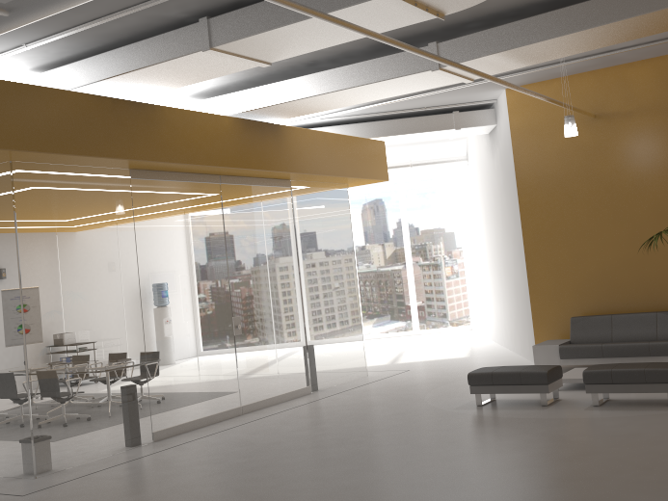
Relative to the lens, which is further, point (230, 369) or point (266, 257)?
point (266, 257)

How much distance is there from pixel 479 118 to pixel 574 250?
3103 millimetres

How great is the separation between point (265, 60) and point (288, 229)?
4.35 metres

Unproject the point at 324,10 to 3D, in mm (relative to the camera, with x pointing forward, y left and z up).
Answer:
(7624, 87, 2166)

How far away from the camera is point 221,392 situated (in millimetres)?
11319

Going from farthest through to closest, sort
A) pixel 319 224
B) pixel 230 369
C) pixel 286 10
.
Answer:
pixel 319 224 > pixel 230 369 > pixel 286 10

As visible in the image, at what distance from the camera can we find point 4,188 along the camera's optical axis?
8849mm

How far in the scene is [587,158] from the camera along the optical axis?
13344mm

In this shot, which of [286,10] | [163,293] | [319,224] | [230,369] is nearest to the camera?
[286,10]

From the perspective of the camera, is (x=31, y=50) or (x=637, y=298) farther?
(x=637, y=298)

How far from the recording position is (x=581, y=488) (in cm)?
649

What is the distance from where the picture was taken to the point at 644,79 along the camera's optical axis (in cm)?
1285

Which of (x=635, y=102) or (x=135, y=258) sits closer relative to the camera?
(x=135, y=258)

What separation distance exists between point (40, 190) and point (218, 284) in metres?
3.07

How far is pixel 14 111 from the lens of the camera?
831 cm

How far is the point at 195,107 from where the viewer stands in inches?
464

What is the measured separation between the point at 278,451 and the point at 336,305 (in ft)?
17.0

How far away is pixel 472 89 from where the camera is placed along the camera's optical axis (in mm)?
13721

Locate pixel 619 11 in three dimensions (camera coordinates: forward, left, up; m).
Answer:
(8.77, -2.92, 2.46)

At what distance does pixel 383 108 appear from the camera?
14.6 m

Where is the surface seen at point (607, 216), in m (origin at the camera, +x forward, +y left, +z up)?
(13.21, -4.19, 0.53)

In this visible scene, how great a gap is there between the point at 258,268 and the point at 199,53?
14.5ft

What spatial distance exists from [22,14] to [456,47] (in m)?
5.03
